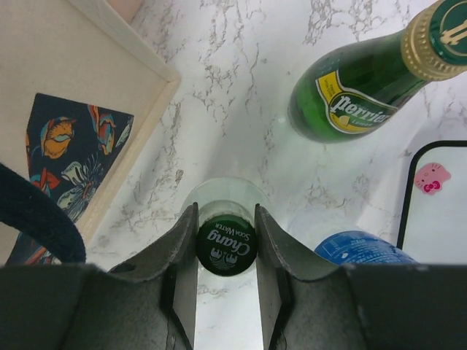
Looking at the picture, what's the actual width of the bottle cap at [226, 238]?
0.8 inches
